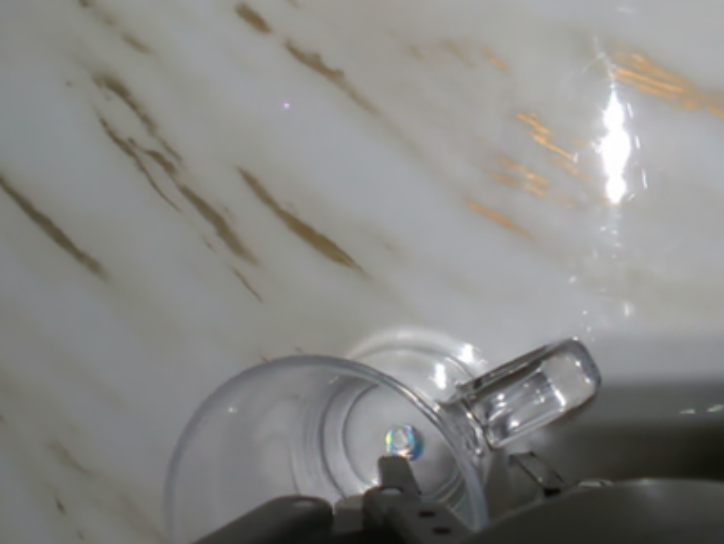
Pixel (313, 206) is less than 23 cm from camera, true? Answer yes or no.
No.
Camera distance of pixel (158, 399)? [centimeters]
37.1 cm.
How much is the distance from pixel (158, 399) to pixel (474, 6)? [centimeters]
22.1 cm.
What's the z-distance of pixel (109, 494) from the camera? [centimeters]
37.9 cm.
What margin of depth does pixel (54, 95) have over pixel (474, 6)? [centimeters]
5.2 cm.
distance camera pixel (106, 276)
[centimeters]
37.8 cm.
